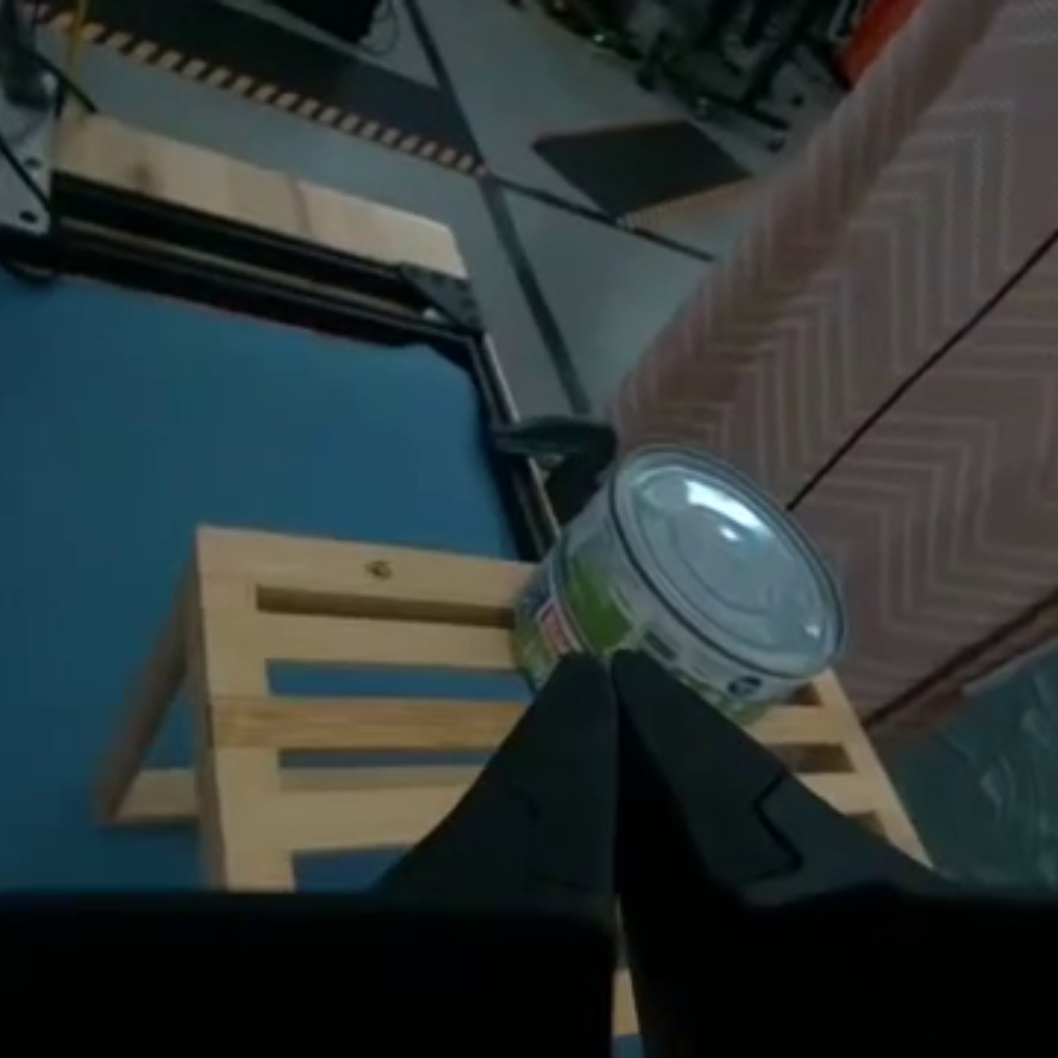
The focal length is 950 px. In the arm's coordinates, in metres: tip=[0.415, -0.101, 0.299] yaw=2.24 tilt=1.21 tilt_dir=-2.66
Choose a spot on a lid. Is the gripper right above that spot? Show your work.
Lid: pixel (730, 562)
Where the gripper would land: below the image
Error right in the image ≈ 0.098 m
Error up in the image ≈ 0.130 m
Image right, in the arm's axes = (cos(yaw), sin(yaw)) = (cos(2.24), sin(2.24)) = (-0.620, 0.784)
Image up, in the arm's axes = (-sin(yaw), cos(yaw)) = (-0.784, -0.620)
Move = error right × image right + error up × image up = 0.098 × (-0.620, 0.784) + 0.130 × (-0.784, -0.620) = (-0.163, -0.004) m
New position = tip + move = (0.415, -0.101) + (-0.163, -0.004) = (0.252, -0.105) m
Length of the move = √((-0.163)² + (-0.004)²) = 0.163 m
Lined up (within 0.02 m)? 0.163 ≥ 0.02, so no
